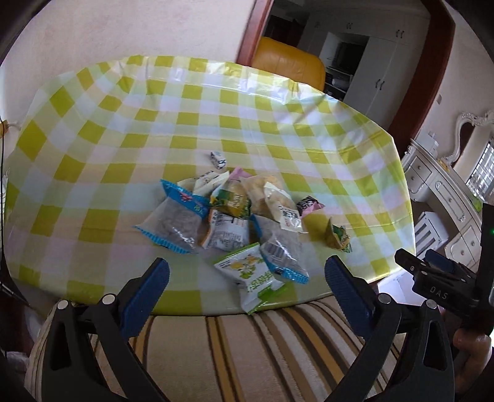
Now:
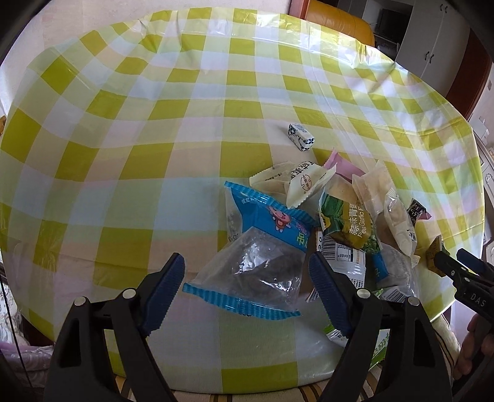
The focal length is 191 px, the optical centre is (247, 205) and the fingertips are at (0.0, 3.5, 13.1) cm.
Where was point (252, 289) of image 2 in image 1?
[168, 230]
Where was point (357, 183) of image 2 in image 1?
[244, 182]
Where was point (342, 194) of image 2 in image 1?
[234, 189]
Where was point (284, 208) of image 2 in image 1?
[190, 193]
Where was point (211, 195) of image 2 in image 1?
[155, 193]
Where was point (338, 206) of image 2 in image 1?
[226, 194]
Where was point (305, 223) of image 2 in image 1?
[202, 202]
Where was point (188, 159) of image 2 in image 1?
[143, 173]
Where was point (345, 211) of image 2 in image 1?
[231, 197]
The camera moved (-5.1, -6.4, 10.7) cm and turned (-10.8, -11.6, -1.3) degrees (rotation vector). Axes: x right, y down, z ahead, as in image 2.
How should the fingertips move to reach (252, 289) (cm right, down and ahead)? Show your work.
Match in image 1: (168, 230)
Lens distortion: small
Without the rotation = (168, 230) rotated by (10.8, 11.6, 1.3) degrees = (211, 192)
Parallax in y = 192 - 289 = -97 px
Pixels from centre = 192 - 205 = -13 px
Depth = (focal length * move down - pixels from centre * move ahead) / parallax = (191 * (-6.4) - (-13) * 10.7) / (-97) = (-1222.4 - (-139.1)) / (-97) = -1083.3 / (-97) = 11.2 cm
Right of the camera ≈ 0.3 cm
Down from the camera ≈ 5.2 cm
From the fingertips = (right, down, depth) - fingertips = (0.3, 5.2, 11.2) - (0.0, 3.5, 13.1) = (0.3, 1.7, -1.9) cm
Is that point where the fingertips would close? maybe
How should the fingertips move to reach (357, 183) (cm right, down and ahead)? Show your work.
Match in image 1: (244, 182)
Lens distortion: too large to triangulate
Depth ≈ 15.2 cm
Right of the camera ≈ 10.0 cm
Down from the camera ≈ -2.0 cm
From the fingertips = (right, down, depth) - fingertips = (10.0, -2.0, 15.2) - (0.0, 3.5, 13.1) = (10.0, -5.5, 2.1) cm
Is that point where the fingertips would close? no
